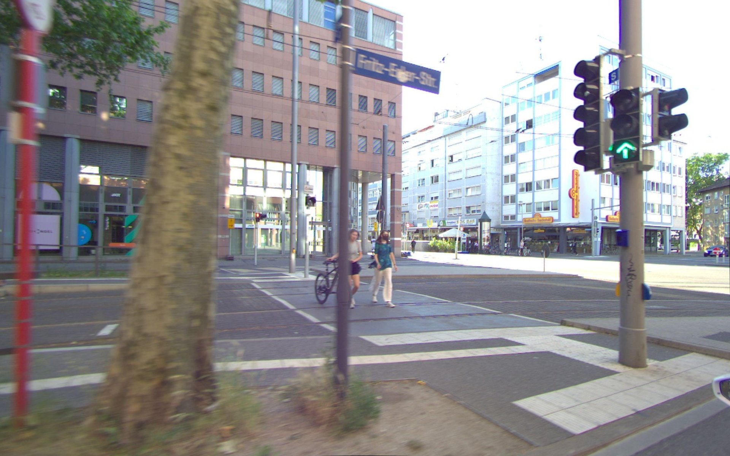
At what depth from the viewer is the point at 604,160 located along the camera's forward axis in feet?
15.5

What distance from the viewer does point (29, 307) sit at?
7.37 metres

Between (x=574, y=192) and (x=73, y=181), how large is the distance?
48438 millimetres

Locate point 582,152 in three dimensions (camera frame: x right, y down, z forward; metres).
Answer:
(2.70, -0.95, 4.71)

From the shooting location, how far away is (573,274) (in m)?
15.6

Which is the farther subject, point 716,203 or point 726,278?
point 716,203

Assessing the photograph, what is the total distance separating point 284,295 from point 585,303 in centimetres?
711

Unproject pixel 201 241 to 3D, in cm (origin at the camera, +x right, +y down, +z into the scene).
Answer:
(-122, 8, 275)

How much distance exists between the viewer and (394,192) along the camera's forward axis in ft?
105

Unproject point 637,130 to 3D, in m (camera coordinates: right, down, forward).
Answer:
(3.22, -1.14, 4.46)

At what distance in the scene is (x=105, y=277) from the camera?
36.3 ft

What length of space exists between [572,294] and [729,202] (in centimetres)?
9074

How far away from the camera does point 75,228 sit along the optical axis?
70.9 feet

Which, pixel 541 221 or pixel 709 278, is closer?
pixel 709 278

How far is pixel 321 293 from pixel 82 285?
6.79 metres

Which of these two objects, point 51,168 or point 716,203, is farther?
point 716,203

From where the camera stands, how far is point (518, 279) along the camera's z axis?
13.6 meters

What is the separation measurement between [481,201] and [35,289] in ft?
172

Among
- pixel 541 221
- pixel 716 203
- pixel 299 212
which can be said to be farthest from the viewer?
pixel 716 203

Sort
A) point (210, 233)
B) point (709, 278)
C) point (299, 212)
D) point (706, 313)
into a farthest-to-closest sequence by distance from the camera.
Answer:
point (299, 212)
point (709, 278)
point (706, 313)
point (210, 233)

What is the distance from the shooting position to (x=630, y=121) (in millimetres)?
4299

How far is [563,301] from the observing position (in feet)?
28.8

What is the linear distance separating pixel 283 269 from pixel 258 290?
228 inches
